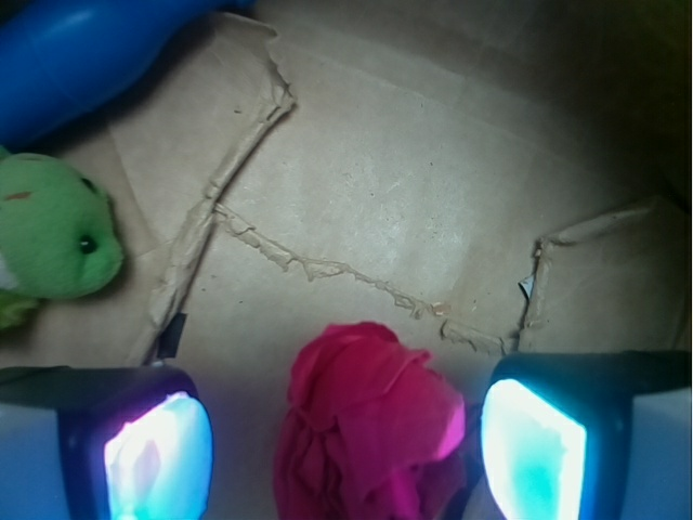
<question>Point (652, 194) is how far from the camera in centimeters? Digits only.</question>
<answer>10.8</answer>
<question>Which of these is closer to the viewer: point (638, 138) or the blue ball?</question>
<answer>Blue ball not visible</answer>
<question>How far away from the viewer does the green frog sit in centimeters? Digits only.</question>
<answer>7.6</answer>
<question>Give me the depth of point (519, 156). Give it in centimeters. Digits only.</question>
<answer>11.1</answer>
